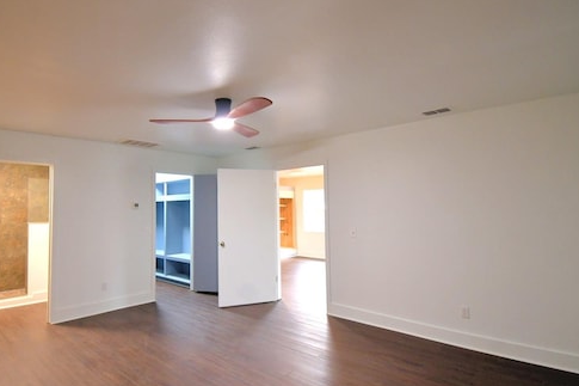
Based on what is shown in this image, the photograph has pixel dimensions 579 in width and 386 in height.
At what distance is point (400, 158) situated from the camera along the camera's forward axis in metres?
4.16

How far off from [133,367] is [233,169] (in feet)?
11.0

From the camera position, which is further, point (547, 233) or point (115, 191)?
point (115, 191)

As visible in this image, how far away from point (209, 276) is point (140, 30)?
15.0ft

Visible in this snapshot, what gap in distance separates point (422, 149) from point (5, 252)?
6472mm

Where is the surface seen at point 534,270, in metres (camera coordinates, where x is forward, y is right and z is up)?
(3.38, 2.27, -0.73)

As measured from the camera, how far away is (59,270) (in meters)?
3.99

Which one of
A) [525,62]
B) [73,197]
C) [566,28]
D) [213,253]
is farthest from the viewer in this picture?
[213,253]

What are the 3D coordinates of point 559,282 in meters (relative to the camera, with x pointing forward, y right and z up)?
(3.28, 2.41, -0.81)

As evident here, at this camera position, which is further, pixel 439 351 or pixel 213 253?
pixel 213 253

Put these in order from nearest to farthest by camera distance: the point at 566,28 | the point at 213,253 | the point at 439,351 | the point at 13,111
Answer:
the point at 566,28 → the point at 13,111 → the point at 439,351 → the point at 213,253

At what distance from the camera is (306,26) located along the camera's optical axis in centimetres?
186

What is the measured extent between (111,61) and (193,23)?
2.52 ft

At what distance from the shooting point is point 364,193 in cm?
443

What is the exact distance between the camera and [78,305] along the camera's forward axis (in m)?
4.15

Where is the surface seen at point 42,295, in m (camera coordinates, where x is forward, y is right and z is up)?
(4.90, -4.01, -1.67)

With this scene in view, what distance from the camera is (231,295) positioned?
4.88m

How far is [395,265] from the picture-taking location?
416cm

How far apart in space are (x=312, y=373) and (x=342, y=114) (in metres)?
2.55

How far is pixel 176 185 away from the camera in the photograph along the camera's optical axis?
675cm

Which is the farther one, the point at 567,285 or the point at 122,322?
the point at 122,322

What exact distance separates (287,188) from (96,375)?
7931mm

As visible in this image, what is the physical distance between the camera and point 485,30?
80.7 inches
